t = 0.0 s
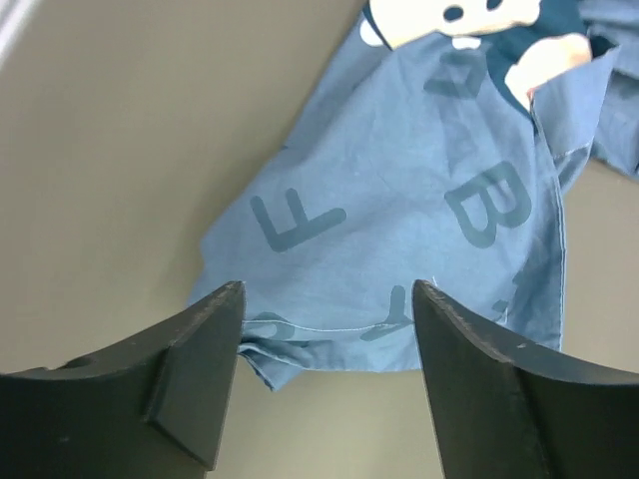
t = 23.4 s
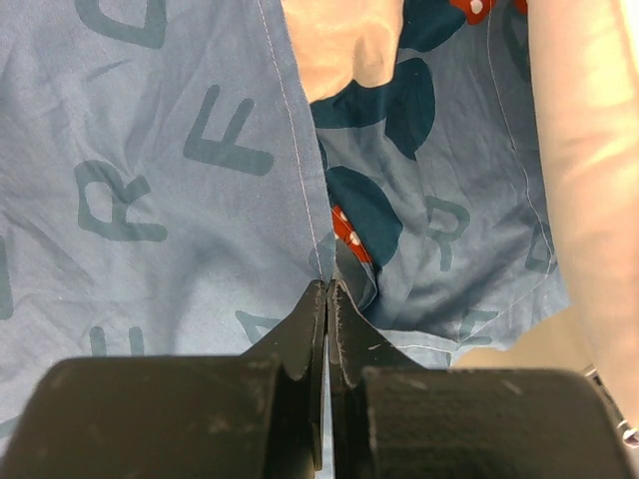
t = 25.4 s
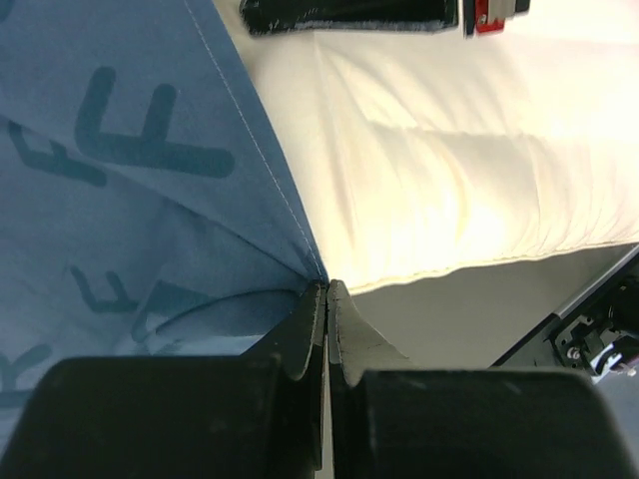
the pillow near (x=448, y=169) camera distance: 20.9 centimetres
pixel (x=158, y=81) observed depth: 15.1 centimetres
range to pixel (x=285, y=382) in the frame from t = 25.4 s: 4.1 centimetres
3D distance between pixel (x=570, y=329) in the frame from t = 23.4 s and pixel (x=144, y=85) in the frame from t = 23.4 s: 41.8 centimetres
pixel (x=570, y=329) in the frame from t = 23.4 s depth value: 38.0 centimetres
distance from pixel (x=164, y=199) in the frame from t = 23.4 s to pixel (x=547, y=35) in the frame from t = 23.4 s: 24.2 centimetres
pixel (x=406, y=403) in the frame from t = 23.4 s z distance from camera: 3.2 centimetres
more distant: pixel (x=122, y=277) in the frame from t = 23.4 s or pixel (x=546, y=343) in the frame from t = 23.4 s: pixel (x=546, y=343) in the frame from t = 23.4 s
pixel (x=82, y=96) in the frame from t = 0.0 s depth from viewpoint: 29.3 centimetres
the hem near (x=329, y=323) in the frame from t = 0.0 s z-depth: 24.0 centimetres
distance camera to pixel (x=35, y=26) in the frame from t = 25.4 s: 14.6 centimetres
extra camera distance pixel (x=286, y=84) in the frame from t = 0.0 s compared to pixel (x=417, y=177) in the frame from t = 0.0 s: 5.1 centimetres
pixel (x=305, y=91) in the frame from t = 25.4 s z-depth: 16.5 centimetres
